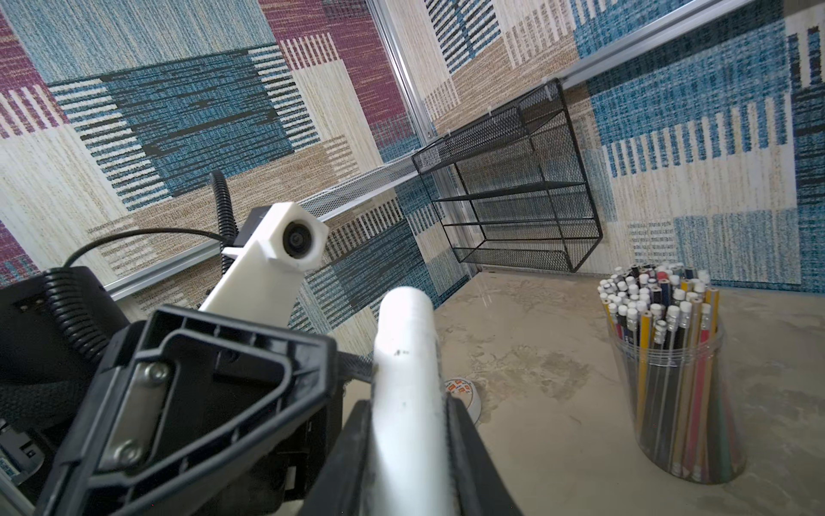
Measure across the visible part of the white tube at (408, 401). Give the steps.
True size ≈ 2.2 cm
Opposite edges: (371, 405), (445, 399)
Size in pixels = √((445 − 371)² + (405 − 399)²) = 74 px
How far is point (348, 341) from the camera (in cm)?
74.9
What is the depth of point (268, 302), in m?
0.16
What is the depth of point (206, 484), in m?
0.08
